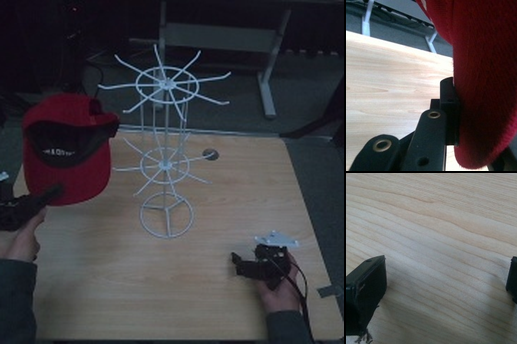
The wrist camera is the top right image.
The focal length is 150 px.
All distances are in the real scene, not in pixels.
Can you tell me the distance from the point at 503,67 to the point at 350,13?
1.804 meters

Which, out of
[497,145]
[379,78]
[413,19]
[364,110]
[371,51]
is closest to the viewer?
[497,145]

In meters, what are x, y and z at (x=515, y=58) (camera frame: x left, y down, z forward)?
(-0.026, -0.008, 0.045)

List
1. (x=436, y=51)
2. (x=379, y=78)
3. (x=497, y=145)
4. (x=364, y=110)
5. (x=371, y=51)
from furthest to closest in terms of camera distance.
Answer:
(x=436, y=51) → (x=371, y=51) → (x=379, y=78) → (x=364, y=110) → (x=497, y=145)

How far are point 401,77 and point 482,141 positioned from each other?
33.4 centimetres

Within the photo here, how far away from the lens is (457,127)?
0.283 feet

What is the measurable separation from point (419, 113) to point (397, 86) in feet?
0.265

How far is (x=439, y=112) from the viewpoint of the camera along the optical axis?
0.249ft

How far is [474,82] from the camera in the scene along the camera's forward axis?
65 mm

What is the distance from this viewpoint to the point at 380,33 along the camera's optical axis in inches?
60.36

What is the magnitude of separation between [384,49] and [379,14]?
1596mm

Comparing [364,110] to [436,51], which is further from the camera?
[436,51]

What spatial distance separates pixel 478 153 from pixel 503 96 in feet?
0.112

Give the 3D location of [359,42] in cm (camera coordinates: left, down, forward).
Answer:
(18.0, -10.8, 39.9)

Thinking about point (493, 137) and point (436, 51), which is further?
point (436, 51)

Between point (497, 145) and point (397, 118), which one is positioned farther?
point (397, 118)

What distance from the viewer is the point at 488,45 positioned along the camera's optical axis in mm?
53

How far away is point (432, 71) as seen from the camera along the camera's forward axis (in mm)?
468

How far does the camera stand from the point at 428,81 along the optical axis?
425 mm

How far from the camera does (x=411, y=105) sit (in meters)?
0.338

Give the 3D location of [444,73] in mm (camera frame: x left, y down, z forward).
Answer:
(-43, -38, 495)

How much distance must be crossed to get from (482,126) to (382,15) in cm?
200.5

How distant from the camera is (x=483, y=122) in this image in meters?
0.063
